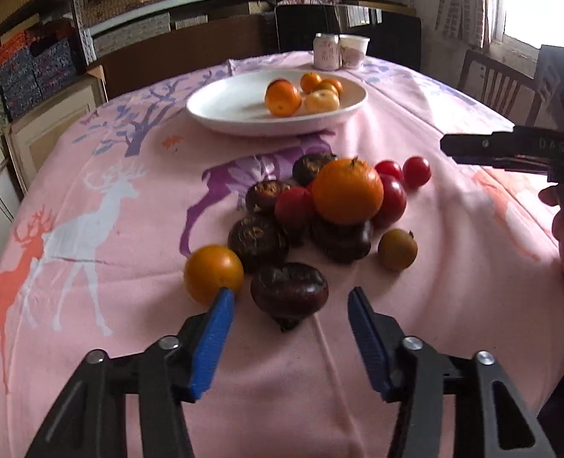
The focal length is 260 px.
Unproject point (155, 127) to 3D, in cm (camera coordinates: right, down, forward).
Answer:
(-20.4, -16.2, 36.0)

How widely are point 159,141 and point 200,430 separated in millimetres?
345

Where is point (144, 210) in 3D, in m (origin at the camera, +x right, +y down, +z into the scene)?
(-0.133, -0.018, 0.226)

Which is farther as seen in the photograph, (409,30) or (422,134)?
(409,30)

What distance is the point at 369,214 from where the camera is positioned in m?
0.153

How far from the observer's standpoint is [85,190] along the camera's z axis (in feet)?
0.839

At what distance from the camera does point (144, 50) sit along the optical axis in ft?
2.898

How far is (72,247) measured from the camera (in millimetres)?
195

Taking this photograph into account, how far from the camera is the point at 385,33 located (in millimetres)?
1108

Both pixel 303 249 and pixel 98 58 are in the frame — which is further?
pixel 98 58

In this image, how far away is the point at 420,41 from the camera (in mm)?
1158

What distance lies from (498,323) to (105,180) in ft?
1.357

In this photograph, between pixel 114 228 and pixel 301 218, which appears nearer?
pixel 301 218

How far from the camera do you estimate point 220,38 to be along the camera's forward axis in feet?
3.216

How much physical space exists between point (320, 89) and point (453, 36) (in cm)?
149.9

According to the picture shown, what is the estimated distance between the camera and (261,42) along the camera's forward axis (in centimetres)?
105.3

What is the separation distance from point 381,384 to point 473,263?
5.88 inches

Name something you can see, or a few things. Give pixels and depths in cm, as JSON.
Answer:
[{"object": "small orange fruit", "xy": [213, 274], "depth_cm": 13.9}, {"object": "wooden chair", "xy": [493, 86], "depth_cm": 62.3}, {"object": "dark brown fruit", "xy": [290, 293], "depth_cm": 12.9}]
